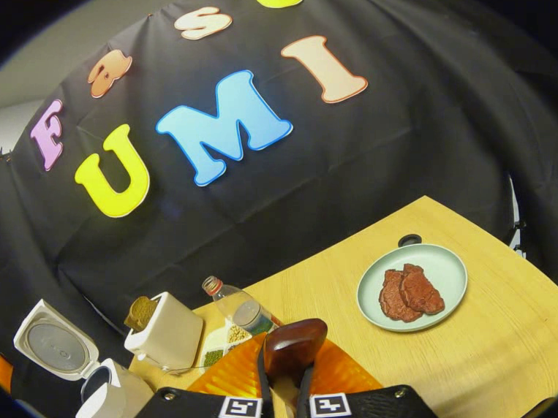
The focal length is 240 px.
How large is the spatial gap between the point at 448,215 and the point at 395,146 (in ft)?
0.979

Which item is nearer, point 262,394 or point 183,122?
point 262,394

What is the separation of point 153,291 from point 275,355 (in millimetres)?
910

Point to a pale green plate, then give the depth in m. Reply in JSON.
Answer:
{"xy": [449, 266], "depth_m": 0.326}

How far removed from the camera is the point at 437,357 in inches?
8.12

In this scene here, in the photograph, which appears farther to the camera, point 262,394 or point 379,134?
point 379,134

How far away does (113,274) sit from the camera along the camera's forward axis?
0.762m

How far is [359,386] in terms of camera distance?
69mm

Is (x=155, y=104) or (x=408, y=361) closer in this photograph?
(x=408, y=361)

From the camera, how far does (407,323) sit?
290mm

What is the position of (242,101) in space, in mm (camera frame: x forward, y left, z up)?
(635, 108, 368)

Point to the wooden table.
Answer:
(507, 354)

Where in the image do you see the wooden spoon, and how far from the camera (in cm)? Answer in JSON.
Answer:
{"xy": [294, 346], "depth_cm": 8.2}

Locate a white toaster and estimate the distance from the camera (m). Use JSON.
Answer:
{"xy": [167, 339], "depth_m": 0.445}

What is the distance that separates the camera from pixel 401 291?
333mm

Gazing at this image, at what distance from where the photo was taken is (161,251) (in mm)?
750

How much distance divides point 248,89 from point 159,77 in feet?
1.092

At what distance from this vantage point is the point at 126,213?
0.716 metres

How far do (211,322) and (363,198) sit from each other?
61.5 centimetres

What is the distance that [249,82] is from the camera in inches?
24.46

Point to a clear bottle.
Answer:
(237, 306)

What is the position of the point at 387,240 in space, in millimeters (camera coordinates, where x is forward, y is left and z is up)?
(510, -254, -80)
